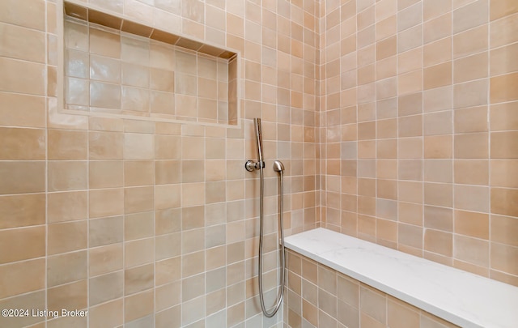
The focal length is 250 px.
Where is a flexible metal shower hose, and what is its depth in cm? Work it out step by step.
Position in the image: (282, 246)
Edge pixels: (261, 165), (271, 316)
Size in the image = sqrt((271 - 261)^2 + (316 - 165)^2) = 151 px
Actual size ≈ 70.0 cm
Distance = focal length * actual size / size in the image = 250 * 70.0 / 151 = 115.9 cm
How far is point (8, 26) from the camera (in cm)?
74.9
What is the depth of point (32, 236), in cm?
77.2
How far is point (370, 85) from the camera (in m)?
1.19
